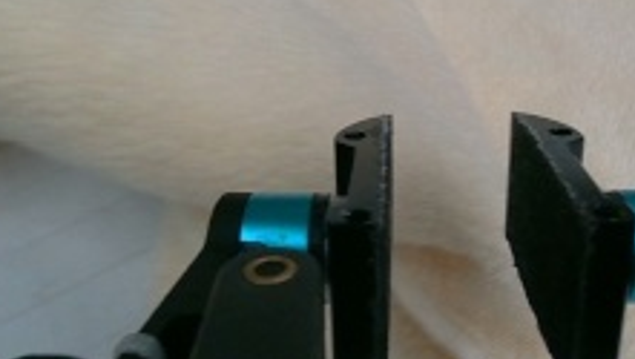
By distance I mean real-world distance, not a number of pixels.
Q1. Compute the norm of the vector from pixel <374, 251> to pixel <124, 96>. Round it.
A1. 8 cm

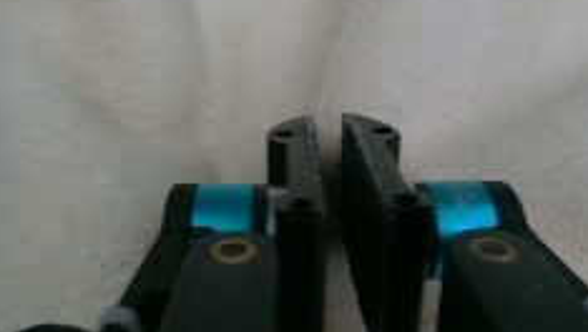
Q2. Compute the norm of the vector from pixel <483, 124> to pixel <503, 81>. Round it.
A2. 2 cm

